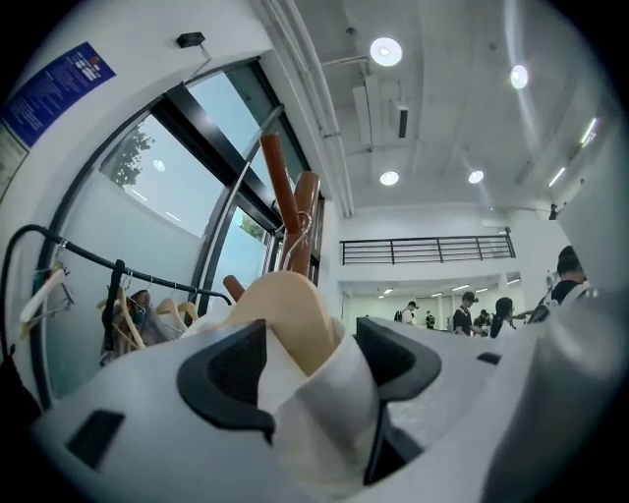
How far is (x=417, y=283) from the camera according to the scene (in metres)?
3.987

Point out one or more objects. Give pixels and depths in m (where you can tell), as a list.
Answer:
- wooden hanger (290, 314)
- rack peg (276, 182): 0.126 m

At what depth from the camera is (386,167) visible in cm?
406.0

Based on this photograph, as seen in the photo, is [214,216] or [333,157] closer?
[214,216]

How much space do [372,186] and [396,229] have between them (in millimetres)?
1727

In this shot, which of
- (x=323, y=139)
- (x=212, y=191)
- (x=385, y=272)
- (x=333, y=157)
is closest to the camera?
(x=212, y=191)

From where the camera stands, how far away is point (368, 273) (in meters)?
4.217

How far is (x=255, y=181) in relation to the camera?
4.585 ft

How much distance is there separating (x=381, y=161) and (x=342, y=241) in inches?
111.37

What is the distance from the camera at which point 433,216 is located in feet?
14.195

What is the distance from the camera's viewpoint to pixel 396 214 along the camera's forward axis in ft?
15.690

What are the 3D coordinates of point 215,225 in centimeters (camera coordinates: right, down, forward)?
(-74.0, -18.4, 100.6)

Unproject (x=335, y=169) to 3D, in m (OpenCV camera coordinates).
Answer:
(0.575, -2.065, 3.531)

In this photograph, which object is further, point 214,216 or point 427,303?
point 427,303

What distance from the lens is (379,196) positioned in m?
4.964

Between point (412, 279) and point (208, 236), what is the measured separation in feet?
15.328

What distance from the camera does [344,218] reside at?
540.1cm

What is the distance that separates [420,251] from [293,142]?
15.059 ft
